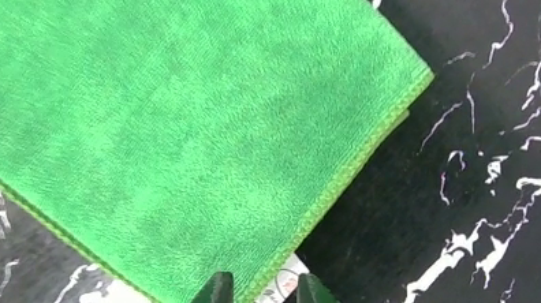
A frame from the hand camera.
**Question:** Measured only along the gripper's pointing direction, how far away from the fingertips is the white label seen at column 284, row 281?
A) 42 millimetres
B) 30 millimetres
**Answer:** A)

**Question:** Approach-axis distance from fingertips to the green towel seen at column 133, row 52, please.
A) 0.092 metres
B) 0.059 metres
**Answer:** A)

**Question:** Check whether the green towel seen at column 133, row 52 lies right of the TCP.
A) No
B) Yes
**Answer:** A)

